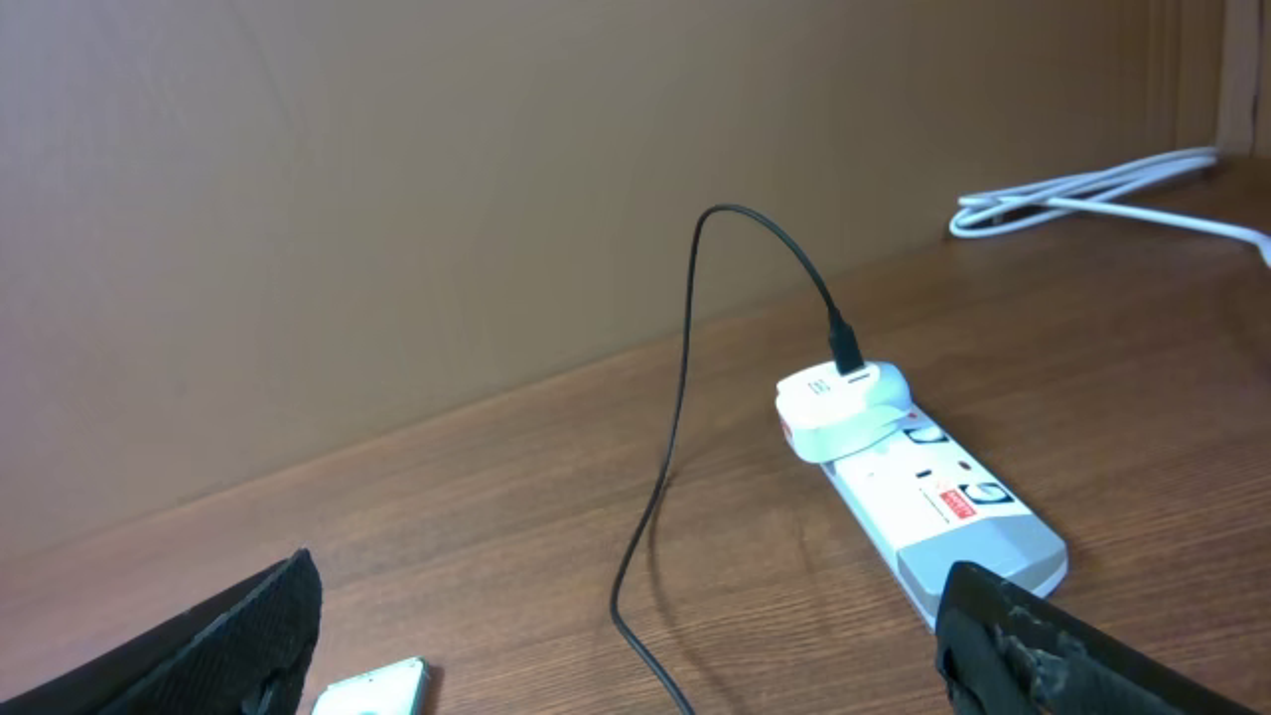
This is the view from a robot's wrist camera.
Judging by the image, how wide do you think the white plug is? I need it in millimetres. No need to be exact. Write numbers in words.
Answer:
sixty-nine millimetres
